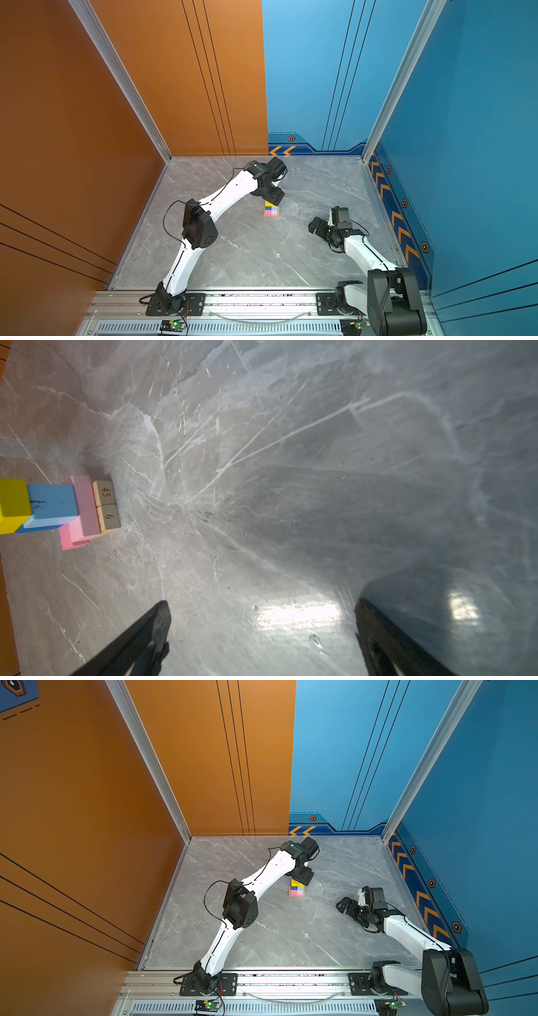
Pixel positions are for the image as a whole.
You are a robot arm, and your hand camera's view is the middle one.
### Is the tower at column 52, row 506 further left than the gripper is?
Yes

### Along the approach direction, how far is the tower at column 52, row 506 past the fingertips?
9.0 cm more.

